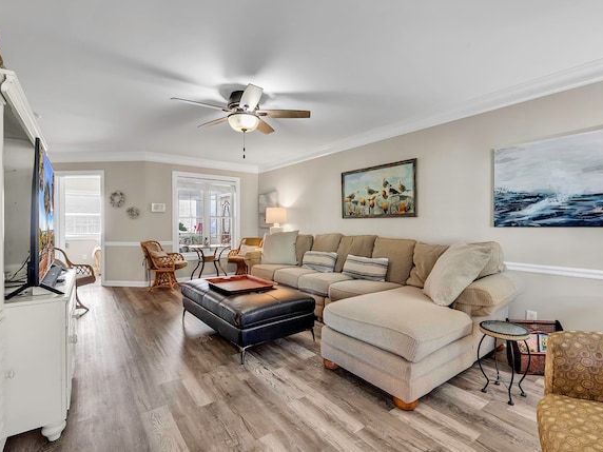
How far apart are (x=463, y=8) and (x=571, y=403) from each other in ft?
6.82

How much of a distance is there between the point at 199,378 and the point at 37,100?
10.7 feet

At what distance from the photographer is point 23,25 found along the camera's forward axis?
201 centimetres

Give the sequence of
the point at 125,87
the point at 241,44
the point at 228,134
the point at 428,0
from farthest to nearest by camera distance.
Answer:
the point at 228,134 > the point at 125,87 > the point at 241,44 > the point at 428,0

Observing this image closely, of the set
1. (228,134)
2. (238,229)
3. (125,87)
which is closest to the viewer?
(125,87)

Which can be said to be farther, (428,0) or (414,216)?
(414,216)

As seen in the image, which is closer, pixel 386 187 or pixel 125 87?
pixel 125 87

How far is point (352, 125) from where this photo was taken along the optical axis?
12.9 feet

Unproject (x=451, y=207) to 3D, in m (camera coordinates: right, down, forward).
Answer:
(1.67, -0.21, 3.31)

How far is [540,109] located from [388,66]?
147cm

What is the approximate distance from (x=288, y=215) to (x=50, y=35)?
4.18 metres

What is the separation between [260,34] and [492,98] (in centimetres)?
229

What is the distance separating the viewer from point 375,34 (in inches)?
79.7

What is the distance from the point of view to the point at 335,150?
4.79 meters

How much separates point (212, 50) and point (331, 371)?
2576 mm

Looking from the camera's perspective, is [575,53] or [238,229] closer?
[575,53]

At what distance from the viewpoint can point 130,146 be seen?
5197 mm

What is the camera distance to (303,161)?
5523 mm

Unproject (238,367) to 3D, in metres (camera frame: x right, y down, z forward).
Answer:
(-0.50, 1.14, 2.49)

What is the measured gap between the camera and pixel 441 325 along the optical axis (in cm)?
195

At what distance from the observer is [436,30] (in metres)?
1.96

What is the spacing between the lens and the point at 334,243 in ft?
14.5

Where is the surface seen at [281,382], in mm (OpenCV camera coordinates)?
(-139, 1143, 2221)
